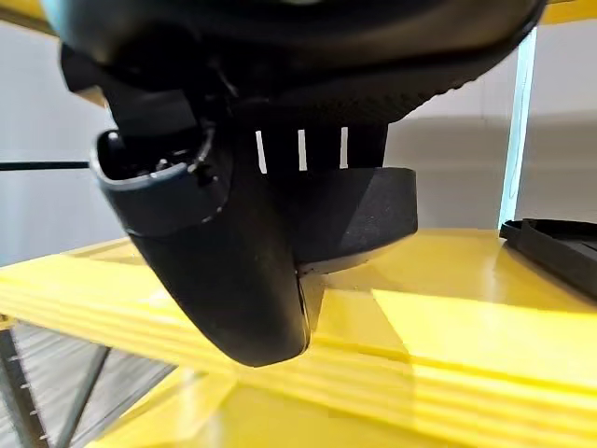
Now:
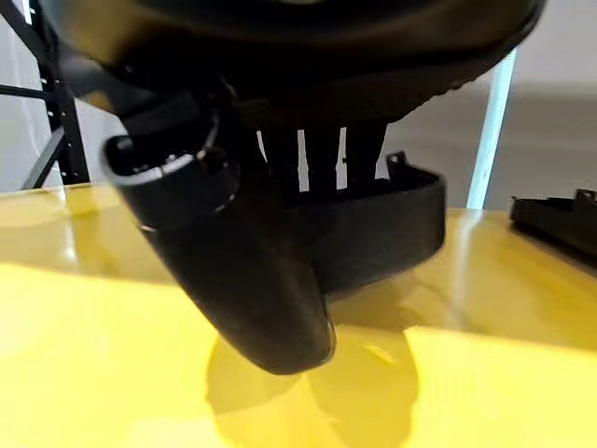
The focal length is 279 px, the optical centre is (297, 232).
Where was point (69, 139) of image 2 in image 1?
hidden
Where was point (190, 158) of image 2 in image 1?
on the gripper
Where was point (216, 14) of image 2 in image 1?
on the gripper
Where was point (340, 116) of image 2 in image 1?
on the gripper
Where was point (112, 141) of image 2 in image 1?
on the gripper
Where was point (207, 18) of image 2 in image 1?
on the gripper
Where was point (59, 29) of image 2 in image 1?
on the gripper
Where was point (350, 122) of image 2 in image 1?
on the gripper
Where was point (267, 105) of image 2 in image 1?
on the gripper
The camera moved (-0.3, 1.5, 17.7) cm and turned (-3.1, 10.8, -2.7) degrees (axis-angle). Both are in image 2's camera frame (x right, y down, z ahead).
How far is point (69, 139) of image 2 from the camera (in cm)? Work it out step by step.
Same point in image 1: hidden, so can't triangulate
Estimated depth ≈ 54.6 cm
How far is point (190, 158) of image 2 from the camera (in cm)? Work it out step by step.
Same point in image 1: it moves with the camera, so can't triangulate
Estimated depth ≈ 4.7 cm
